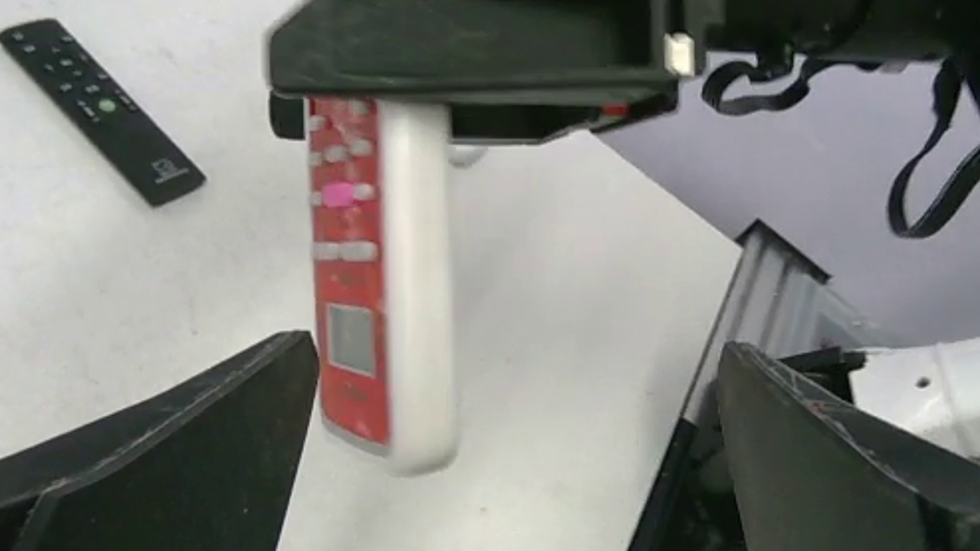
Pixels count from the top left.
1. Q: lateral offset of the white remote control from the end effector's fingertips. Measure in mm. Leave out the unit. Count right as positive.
-30
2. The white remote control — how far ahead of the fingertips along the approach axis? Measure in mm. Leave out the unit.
41
